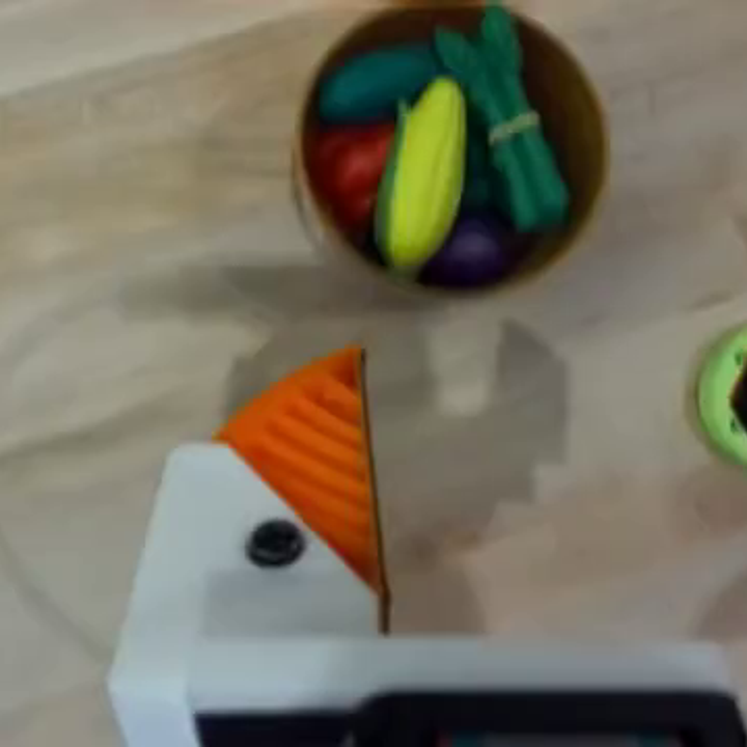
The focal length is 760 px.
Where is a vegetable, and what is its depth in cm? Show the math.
Position in the image: (422, 171)
Edge pixels: (403, 275), (443, 76)
Size in pixels = sqrt((443 - 403)^2 + (275 - 76)^2) = 203 px
Real size ≈ 9.6 cm
Distance from the camera = focal length * real size / size in pixels = 760 * 9.6 / 203 = 35.9 cm
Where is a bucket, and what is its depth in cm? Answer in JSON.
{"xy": [575, 94], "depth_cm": 37.9}
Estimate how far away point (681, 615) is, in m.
0.435
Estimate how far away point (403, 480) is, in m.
0.427
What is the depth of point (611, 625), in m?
0.430
